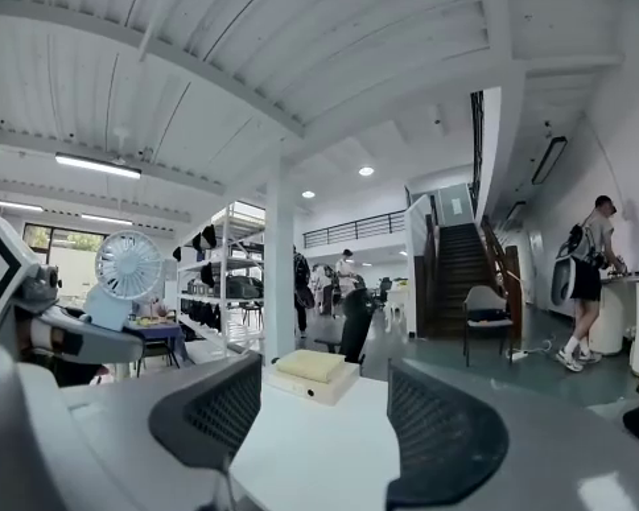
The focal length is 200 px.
1. Estimate how far from the lens point <394, 102> is.
4.4 feet.
2. Would point <405, 97> be farther from the viewpoint than point <240, 156>?
No.
3. How far back is point <342, 93> relative to point <371, 427>, as seen by the camera?
3.7 feet.
4. Report the depth value at point <411, 306>.
9.2 feet.
